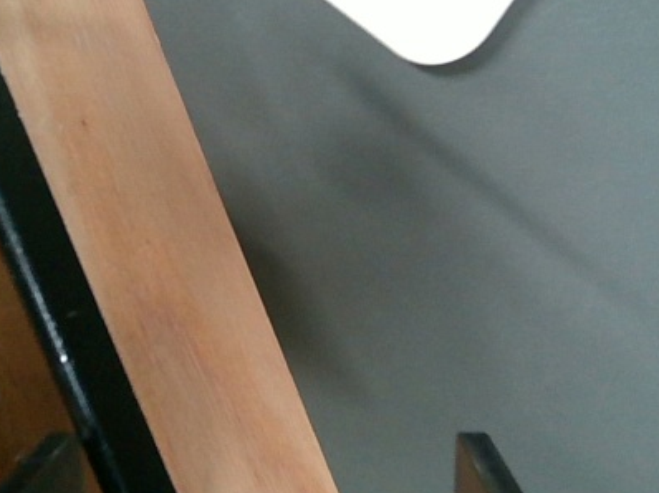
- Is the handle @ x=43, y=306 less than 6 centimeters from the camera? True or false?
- False
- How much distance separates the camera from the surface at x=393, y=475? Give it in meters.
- 0.45 meters
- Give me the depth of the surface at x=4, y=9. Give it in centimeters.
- 18 centimeters
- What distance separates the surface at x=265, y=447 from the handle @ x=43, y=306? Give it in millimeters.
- 113 millimeters
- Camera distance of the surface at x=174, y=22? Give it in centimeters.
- 41 centimeters
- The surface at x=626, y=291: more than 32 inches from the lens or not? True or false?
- False
